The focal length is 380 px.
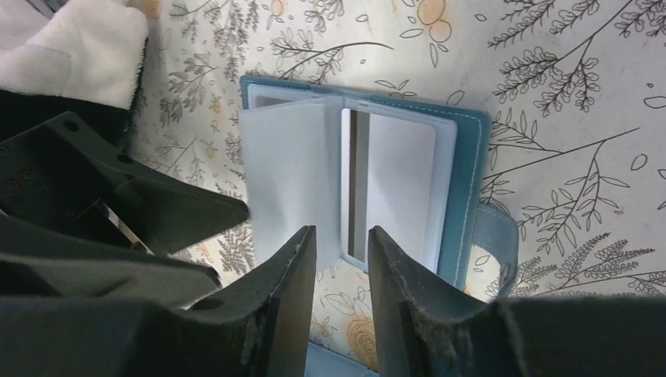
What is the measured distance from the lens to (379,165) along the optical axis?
0.198 meters

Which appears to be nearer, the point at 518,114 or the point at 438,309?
the point at 438,309

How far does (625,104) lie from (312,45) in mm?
144

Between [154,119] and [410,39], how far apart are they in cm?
26.7

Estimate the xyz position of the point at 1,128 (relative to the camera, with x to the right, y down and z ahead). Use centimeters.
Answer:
(-22.2, -4.0, 25.6)

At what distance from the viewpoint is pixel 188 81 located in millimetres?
291

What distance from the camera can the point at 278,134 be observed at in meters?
0.188

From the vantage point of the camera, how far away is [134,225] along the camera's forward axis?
22.3 centimetres

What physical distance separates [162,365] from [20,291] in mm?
182

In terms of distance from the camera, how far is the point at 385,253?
107 mm

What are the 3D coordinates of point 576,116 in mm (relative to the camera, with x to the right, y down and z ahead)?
(89, -26, 134)

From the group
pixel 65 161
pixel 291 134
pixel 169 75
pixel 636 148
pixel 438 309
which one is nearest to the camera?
pixel 438 309

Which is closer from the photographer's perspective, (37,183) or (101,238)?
(37,183)

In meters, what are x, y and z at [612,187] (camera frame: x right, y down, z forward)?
(0.102, 0.000, 0.133)

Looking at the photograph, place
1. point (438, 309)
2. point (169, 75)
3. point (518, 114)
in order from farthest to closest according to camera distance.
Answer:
1. point (169, 75)
2. point (518, 114)
3. point (438, 309)

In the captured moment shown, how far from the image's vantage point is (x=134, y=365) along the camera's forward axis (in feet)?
0.100

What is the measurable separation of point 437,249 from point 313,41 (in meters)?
0.126

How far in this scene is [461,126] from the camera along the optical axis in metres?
0.161

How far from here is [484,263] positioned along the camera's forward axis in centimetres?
17.7

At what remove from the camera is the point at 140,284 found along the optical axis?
0.548 ft

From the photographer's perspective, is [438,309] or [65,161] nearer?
[438,309]

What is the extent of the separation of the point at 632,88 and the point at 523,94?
0.112 ft

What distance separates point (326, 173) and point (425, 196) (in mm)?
53
